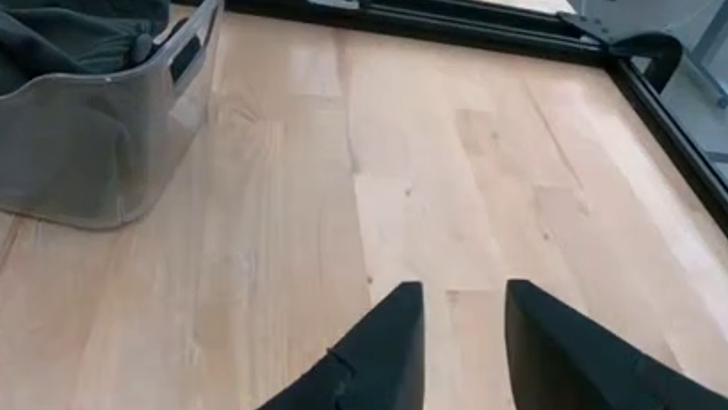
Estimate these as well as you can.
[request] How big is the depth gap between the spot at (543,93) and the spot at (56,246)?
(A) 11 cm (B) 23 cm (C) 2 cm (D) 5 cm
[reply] B
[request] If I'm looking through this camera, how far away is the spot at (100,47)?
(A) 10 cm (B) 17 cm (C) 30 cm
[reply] C
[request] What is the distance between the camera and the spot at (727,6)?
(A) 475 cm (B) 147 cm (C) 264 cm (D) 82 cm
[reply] C
